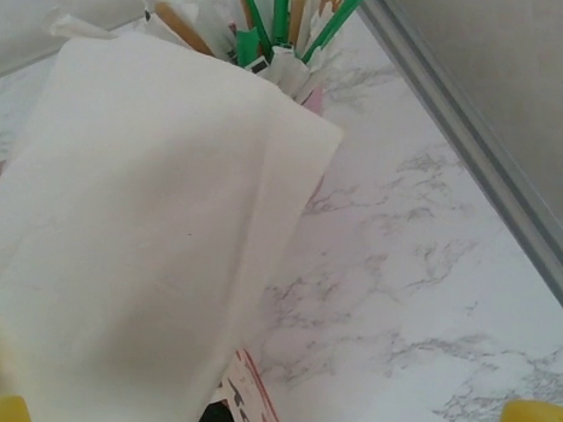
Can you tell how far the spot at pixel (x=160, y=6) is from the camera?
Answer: Approximately 33.8 centimeters.
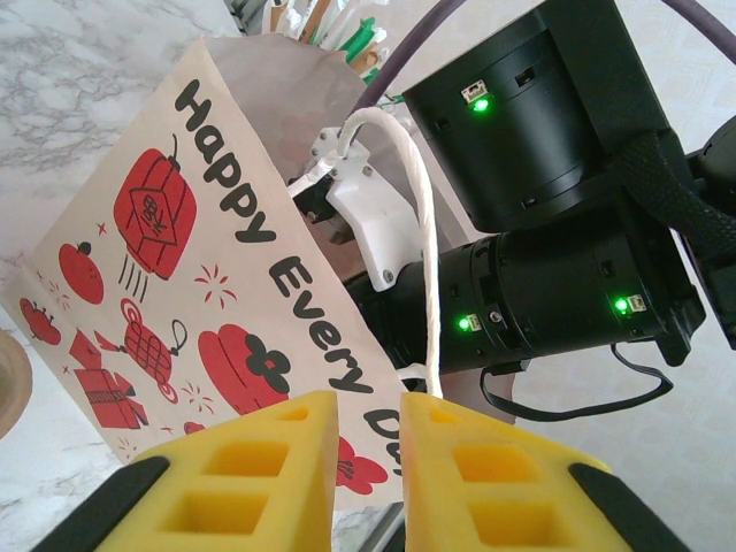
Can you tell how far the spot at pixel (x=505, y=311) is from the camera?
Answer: Approximately 17.4 centimeters.
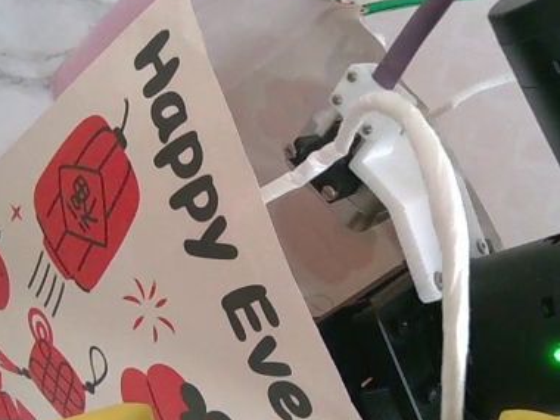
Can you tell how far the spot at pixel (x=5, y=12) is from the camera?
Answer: Approximately 45.8 centimeters.
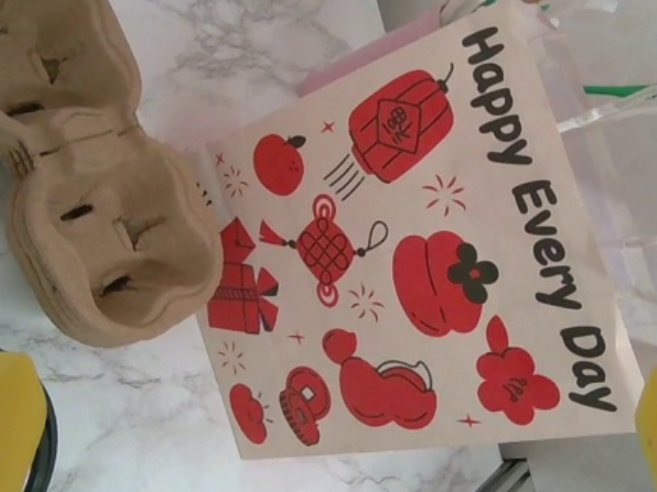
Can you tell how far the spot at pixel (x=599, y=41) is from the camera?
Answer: Approximately 68.9 centimeters.
